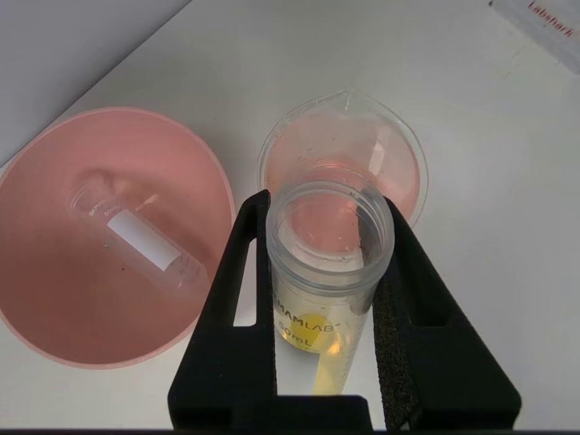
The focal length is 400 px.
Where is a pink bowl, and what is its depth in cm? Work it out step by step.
Pixel: (47, 308)
Edges: (53, 359), (152, 112)
Size in the image = √((152 - 53)² + (359 - 112)²) = 266 px
Real size ≈ 14.8 cm
Distance = focal length · real size / size in the image = 400 · 14.8 / 266 = 22.3 cm
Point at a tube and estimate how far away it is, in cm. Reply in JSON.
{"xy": [323, 295], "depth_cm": 9.6}
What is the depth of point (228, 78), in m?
0.319
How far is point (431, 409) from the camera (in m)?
0.063
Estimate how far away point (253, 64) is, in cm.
31.9
